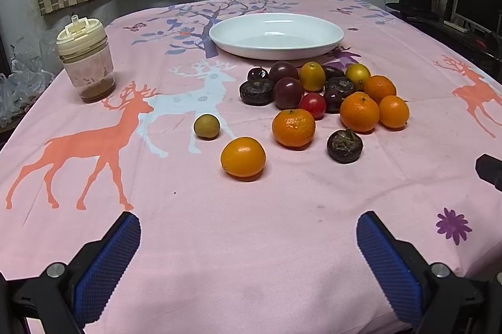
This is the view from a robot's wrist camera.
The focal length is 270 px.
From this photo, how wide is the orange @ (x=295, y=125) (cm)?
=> 4.3 centimetres
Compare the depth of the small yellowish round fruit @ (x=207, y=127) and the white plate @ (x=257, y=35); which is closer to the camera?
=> the small yellowish round fruit
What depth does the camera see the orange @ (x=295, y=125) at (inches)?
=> 9.9 inches
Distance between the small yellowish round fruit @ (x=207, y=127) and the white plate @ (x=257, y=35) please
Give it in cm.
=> 32.6 centimetres
